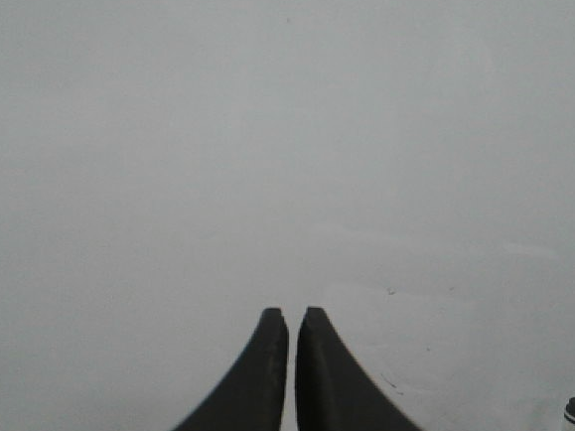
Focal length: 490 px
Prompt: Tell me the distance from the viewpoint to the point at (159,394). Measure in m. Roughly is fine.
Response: The point at (159,394) sits about 0.27 m away.

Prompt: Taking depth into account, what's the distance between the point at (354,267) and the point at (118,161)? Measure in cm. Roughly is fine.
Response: I'd say 14 cm.

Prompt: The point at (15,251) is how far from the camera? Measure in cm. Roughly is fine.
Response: 27 cm or so.

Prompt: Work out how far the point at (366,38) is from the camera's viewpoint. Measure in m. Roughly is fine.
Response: Roughly 0.27 m from the viewpoint.

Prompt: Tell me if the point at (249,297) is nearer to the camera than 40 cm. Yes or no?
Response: Yes.

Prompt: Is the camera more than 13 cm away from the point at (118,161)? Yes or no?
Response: Yes.

